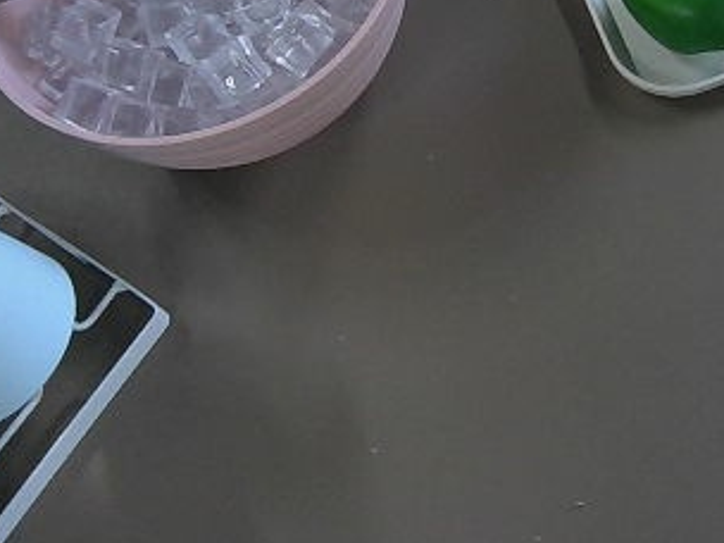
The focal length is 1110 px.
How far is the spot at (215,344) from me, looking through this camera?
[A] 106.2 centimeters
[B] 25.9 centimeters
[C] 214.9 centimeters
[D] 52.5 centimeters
D
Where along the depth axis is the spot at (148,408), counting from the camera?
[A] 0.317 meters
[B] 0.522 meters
B
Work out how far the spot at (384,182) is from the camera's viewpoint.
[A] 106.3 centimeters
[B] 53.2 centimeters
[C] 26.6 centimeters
B
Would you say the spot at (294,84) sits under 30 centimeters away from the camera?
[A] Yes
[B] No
B
